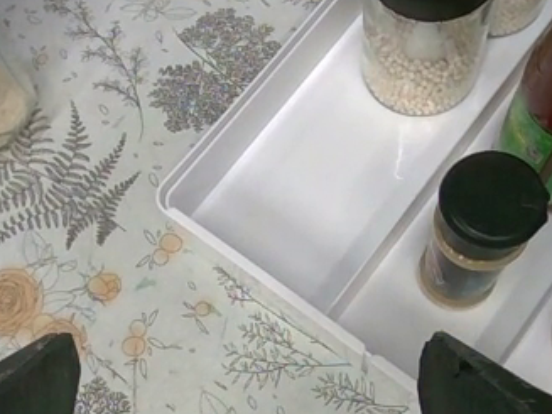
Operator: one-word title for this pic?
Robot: Condiments
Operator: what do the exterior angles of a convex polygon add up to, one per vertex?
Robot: They always add up to 360 degrees.
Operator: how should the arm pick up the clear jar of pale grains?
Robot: Grip it gently around the sides and keep it upright, since it may be glass and the contents could spill.
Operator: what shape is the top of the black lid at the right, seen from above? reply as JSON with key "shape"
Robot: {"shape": "round"}
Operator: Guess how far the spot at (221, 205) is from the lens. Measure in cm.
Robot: Somewhere near 41.2 cm.
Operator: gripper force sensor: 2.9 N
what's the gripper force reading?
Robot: 2.9 N
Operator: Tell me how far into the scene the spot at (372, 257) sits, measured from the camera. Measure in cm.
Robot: The spot at (372, 257) sits about 38.3 cm away.
